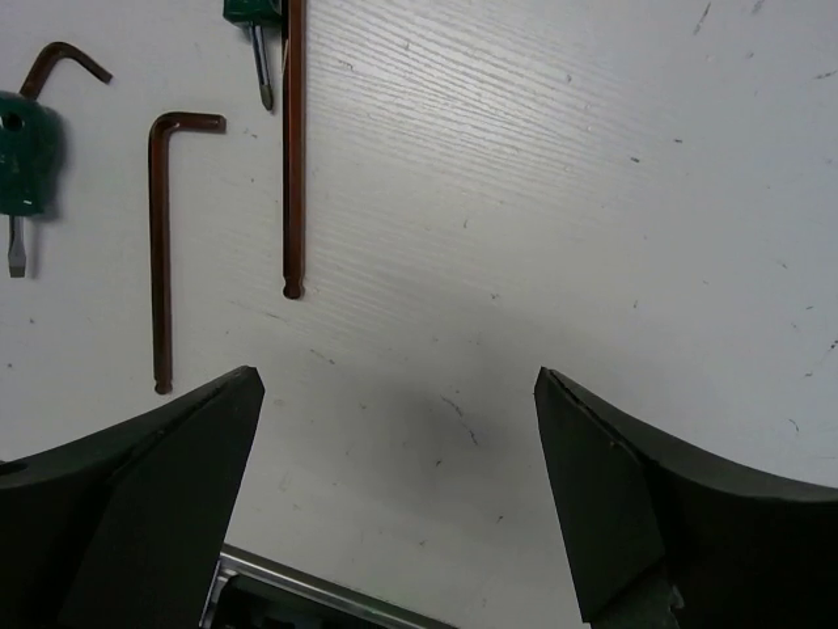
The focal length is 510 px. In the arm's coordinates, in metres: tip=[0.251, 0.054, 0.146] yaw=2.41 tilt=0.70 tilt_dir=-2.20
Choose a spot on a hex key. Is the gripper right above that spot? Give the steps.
Hex key: pixel (159, 249)
Spot straight below the gripper: (429, 306)
Offset right in the picture: about -0.151 m
Offset up in the picture: about 0.030 m
Picture right, in the arm's axes = (cos(yaw), sin(yaw)) = (cos(2.41), sin(2.41)) = (-0.744, 0.668)
Picture up, in the arm's axes = (-sin(yaw), cos(yaw)) = (-0.668, -0.744)
Move = offset right * picture right + offset up * picture up = -0.151 * (-0.744, 0.668) + 0.030 * (-0.668, -0.744) = (0.092, -0.123) m
Goal = tip + move = (0.251, 0.054) + (0.092, -0.123) = (0.343, -0.069) m
Length of the move = sqrt(0.092^2 + (-0.123)^2) = 0.154 m
Lined up (within 0.02 m)? 0.154 >= 0.02, so no
